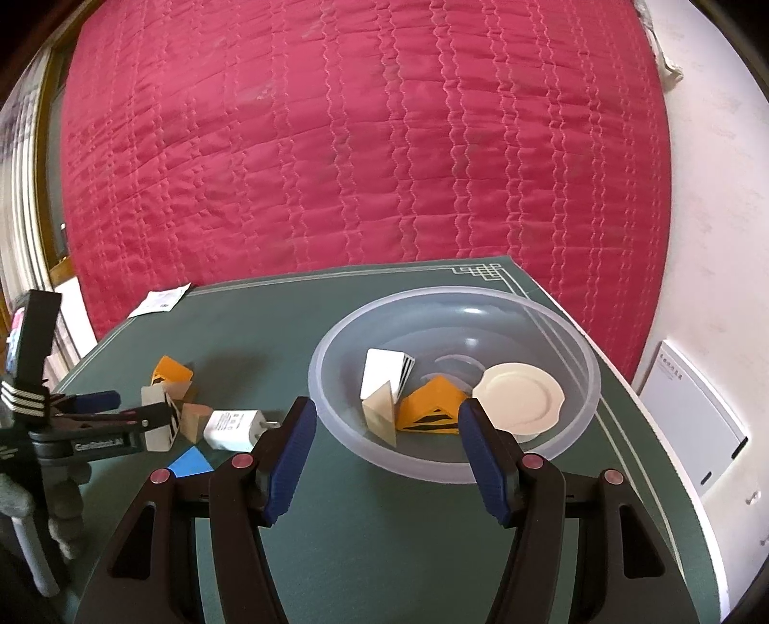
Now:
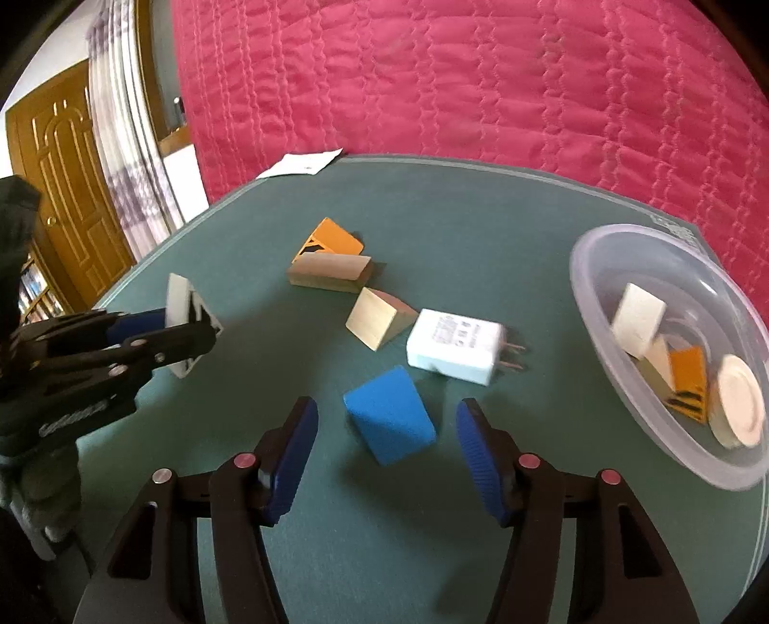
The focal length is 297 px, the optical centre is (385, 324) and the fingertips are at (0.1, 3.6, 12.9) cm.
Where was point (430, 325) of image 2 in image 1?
[216, 420]
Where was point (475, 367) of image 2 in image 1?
[242, 442]
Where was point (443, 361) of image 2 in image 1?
[225, 441]
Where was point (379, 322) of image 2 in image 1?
[193, 425]
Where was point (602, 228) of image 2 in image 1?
[356, 311]
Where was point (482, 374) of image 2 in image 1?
[247, 444]
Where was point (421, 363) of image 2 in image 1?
[216, 446]
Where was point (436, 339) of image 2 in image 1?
[218, 428]
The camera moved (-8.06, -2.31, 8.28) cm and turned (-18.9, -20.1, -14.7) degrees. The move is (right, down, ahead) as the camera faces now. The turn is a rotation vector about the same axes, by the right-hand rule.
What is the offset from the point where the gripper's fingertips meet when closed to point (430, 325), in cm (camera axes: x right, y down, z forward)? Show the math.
Same point in image 1: (216, 420)
Lens distortion: too large to triangulate
Depth by eye ≈ 14.7 cm
Right of the camera = (x - centre x) · depth / focal length = (430 - 385) · 14.7 / 297 = 2.2 cm
Down from the camera = (y - centre y) · depth / focal length = (325 - 324) · 14.7 / 297 = 0.0 cm
From the fingertips = (right, down, depth) - fingertips = (2.2, 0.0, 14.7) - (0.1, 3.6, 12.9) = (2.1, -3.6, 1.8) cm
Between the fingers? no
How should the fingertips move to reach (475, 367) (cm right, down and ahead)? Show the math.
Same point in image 1: (242, 442)
Lens distortion: too large to triangulate
Depth by eye ≈ 13.2 cm
Right of the camera ≈ 4.2 cm
Down from the camera ≈ 2.0 cm
From the fingertips = (right, down, depth) - fingertips = (4.2, 2.0, 13.2) - (0.1, 3.6, 12.9) = (4.1, -1.6, 0.3) cm
Between the fingers? maybe
